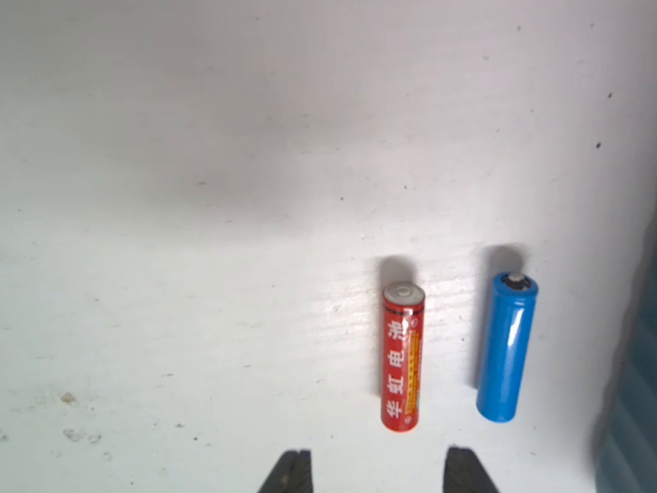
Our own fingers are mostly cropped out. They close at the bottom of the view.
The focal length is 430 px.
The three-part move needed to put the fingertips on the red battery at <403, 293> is 0.6 cm right, 1.3 cm up and 4.4 cm forward.
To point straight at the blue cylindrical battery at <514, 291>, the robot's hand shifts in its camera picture up.
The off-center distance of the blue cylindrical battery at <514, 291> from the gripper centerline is 3.9 cm right.
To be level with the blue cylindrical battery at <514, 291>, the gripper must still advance 4.4 cm.
